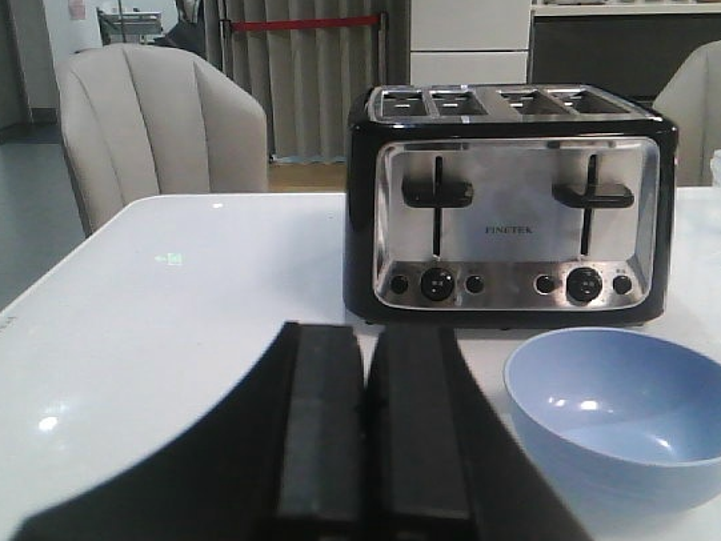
Range to the surface at (345, 288) (cm)? Roughly is fine. Answer in JSON.

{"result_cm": 55}

Let me know the depth of the surface at (165, 248). Answer in cm. Roughly is fine. Answer in JSON.

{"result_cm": 74}

the depth at the surface at (577, 461) (cm)? Roughly is fine. Answer in JSON.

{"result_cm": 33}

For the surface at (267, 455) and the surface at (272, 312), which is farther from the camera? Answer in JSON.

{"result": "surface at (272, 312)"}

Please report the distance between the lens and the surface at (588, 399). Answer in cm. Roughly is fine. Answer in JSON.

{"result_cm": 43}

